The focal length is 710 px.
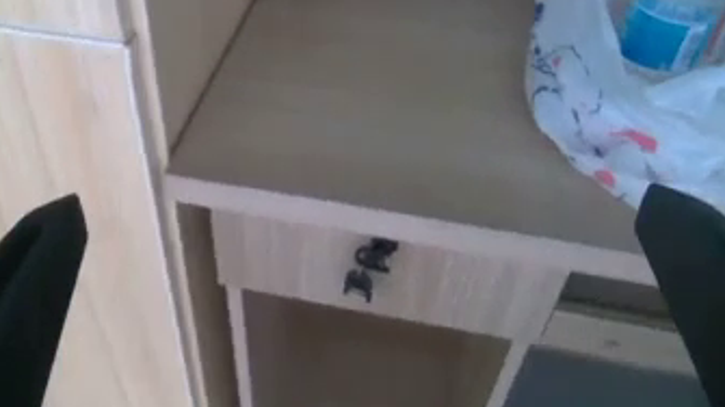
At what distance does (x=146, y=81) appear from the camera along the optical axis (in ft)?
1.657

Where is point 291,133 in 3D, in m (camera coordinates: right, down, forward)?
(-0.057, -0.054, 0.580)

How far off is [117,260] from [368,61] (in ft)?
0.930

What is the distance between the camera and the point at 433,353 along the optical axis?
1.069m

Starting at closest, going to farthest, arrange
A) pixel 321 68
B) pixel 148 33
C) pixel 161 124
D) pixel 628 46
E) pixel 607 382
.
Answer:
pixel 148 33
pixel 161 124
pixel 628 46
pixel 321 68
pixel 607 382

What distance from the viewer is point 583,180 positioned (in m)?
0.568

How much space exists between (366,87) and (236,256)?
182mm

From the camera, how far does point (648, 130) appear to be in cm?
49.8

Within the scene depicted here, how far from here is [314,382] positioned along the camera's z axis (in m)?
1.018

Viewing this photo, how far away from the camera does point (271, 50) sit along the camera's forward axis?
2.137ft

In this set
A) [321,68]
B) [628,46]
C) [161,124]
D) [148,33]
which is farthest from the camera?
[321,68]

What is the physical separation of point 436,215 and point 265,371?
1.284 ft

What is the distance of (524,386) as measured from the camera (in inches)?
46.64

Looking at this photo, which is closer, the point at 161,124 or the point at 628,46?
the point at 161,124

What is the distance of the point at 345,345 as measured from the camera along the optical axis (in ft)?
3.483

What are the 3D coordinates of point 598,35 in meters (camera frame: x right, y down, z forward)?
(0.165, -0.116, 0.537)

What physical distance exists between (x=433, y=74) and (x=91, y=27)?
0.300 metres

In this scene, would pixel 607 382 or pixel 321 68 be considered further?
pixel 607 382

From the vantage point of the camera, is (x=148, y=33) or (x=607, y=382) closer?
(x=148, y=33)

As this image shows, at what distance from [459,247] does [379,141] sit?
0.108 meters

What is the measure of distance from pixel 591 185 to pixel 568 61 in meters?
0.094

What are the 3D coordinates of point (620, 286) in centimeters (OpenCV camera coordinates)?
(20.7, 7.0, 60.4)

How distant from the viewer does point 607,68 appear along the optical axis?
1.714ft
